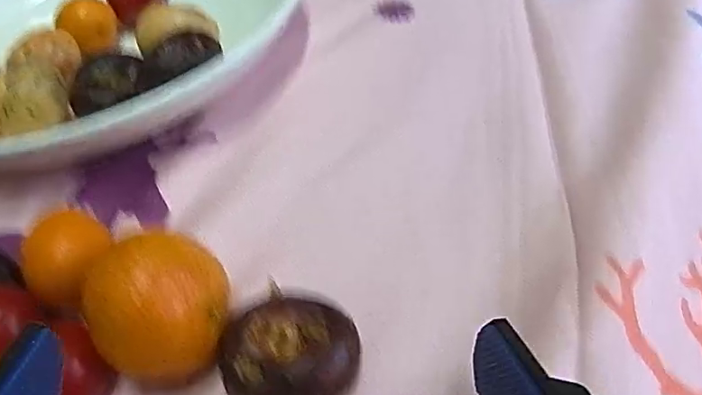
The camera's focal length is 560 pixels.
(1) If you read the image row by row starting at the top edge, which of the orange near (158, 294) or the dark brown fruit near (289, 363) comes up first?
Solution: The orange
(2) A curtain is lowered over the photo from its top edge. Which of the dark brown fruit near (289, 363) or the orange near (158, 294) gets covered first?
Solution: The orange
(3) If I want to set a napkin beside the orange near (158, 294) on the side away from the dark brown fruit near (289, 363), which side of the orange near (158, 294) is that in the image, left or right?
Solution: Left
